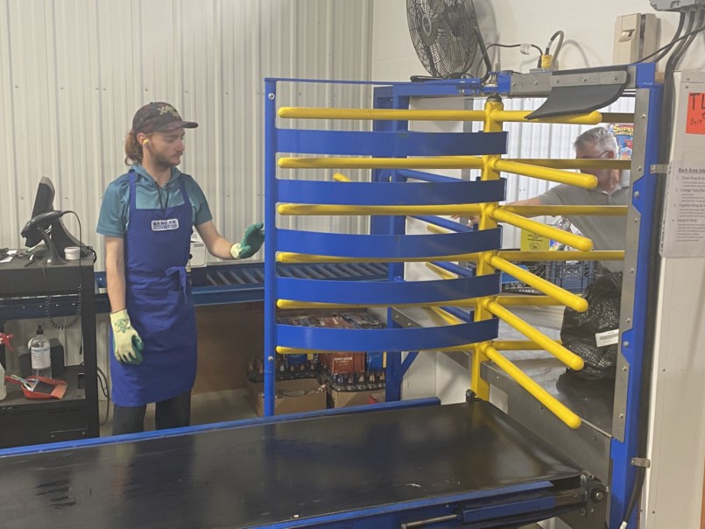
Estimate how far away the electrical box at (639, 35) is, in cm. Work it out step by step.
Endpoints: (636, 13), (636, 62)
True span ≈ 15.5 cm
Apparent span = 62 − 13 = 49 px
Focal length ≈ 710 px
Depth = focal length × true span ÷ apparent span = 710 × 15.5 ÷ 49 = 224.6 cm
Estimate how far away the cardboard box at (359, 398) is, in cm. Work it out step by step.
Endpoints: (328, 397), (384, 397)
True span ≈ 34.0 cm
Apparent span = 384 − 328 = 56 px
Depth = focal length × true span ÷ apparent span = 710 × 34.0 ÷ 56 = 431.1 cm
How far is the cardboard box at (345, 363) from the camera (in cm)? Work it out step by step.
Endpoints: (321, 363), (365, 362)
True span ≈ 27.2 cm
Apparent span = √((365 − 321)² + (363 − 362)²) = 44 px
Depth = focal length × true span ÷ apparent span = 710 × 27.2 ÷ 44 = 438.9 cm
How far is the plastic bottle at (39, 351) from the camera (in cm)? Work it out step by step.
Endpoints: (38, 325), (41, 376)
True span ≈ 27.6 cm
Apparent span = √((41 − 38)² + (376 − 325)²) = 51 px
Depth = focal length × true span ÷ apparent span = 710 × 27.6 ÷ 51 = 384.2 cm
